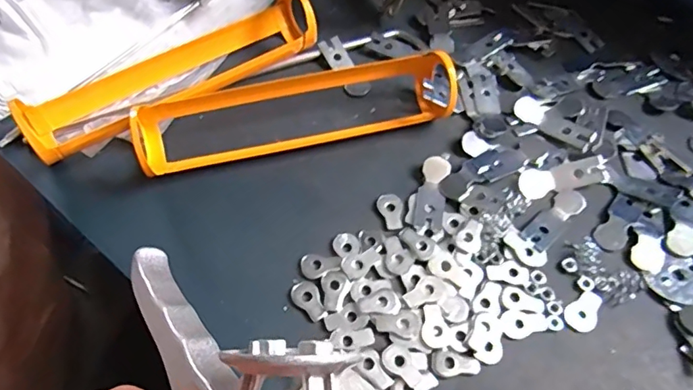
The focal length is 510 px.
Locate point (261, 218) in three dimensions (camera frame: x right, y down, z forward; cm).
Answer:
(-6.3, 1.7, 37.1)

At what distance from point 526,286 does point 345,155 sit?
16.3cm

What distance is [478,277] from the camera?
35.5 centimetres

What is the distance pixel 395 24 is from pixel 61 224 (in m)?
0.496

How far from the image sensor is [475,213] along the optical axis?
0.378 m

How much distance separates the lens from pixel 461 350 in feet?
1.079

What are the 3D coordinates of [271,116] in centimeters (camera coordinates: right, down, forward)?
(-6.2, -6.4, 41.7)

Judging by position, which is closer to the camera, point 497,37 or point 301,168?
point 301,168

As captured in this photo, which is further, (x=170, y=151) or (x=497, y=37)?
(x=497, y=37)

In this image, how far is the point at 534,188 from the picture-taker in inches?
15.47

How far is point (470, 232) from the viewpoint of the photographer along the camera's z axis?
1.209 feet

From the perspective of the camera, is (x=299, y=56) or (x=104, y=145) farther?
(x=299, y=56)

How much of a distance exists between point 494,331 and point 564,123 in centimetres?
18.8

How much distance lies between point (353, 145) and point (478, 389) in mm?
200

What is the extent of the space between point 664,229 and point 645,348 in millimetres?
91

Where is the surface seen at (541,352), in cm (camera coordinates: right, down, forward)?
(12.5, 10.1, 33.2)

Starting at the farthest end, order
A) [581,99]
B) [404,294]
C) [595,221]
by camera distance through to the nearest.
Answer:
[581,99] > [595,221] > [404,294]

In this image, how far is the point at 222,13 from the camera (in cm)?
47.8

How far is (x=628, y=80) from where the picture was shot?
0.458 meters

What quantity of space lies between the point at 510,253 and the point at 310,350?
0.155 meters

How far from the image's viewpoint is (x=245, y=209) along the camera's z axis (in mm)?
374

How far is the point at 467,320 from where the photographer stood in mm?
338

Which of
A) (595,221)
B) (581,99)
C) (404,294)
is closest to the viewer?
(404,294)
